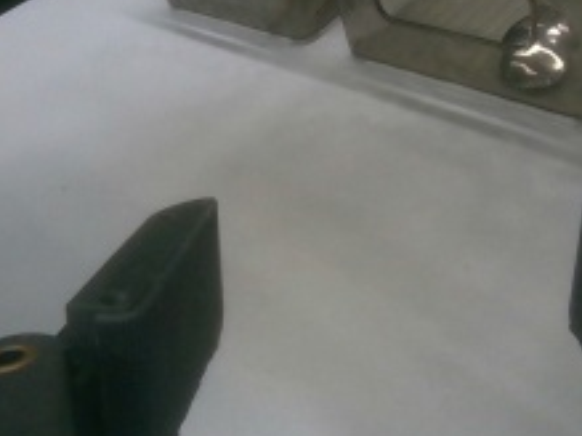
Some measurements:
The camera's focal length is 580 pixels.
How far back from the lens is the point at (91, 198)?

~0.304 meters

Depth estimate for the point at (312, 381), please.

~0.200 meters

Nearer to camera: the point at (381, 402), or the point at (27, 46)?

the point at (381, 402)

